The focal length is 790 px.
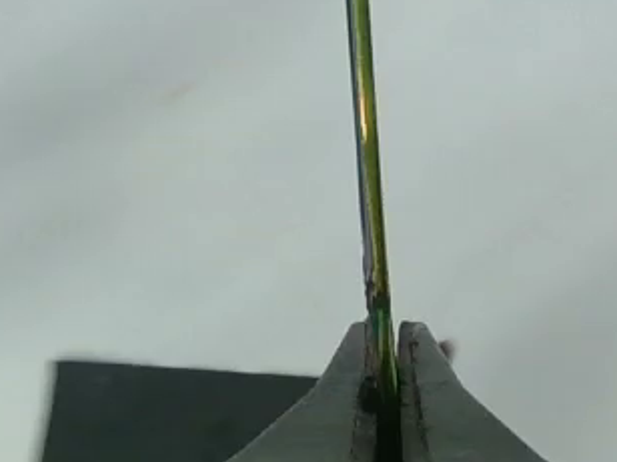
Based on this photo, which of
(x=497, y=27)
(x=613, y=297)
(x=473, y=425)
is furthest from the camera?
(x=497, y=27)

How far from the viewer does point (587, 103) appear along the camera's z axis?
0.472 metres

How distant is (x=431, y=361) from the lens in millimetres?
120

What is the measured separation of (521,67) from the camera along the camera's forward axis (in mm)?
483

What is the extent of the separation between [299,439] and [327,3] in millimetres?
452

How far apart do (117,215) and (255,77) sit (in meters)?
0.119

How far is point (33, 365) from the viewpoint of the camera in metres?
0.454

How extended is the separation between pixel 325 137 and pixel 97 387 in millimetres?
195

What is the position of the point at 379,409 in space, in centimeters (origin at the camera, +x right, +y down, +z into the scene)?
(0.9, 2.3, 10.2)

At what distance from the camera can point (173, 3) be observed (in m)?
0.518

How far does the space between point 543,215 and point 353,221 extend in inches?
4.43

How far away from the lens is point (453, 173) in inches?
18.35

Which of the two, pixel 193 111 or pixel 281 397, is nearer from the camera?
pixel 281 397

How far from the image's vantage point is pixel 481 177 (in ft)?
1.520

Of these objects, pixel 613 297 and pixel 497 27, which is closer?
pixel 613 297

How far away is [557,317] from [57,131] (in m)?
0.320

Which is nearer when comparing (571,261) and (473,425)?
(473,425)

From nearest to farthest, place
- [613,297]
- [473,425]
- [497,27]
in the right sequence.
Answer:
[473,425]
[613,297]
[497,27]

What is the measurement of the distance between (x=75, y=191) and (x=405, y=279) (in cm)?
20.3

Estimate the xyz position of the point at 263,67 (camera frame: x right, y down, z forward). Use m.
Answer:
(-0.027, -0.102, 0.498)

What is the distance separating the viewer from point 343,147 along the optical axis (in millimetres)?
478

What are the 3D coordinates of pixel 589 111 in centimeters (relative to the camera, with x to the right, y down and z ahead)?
(17.4, -7.4, 47.0)

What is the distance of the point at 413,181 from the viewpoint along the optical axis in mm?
466
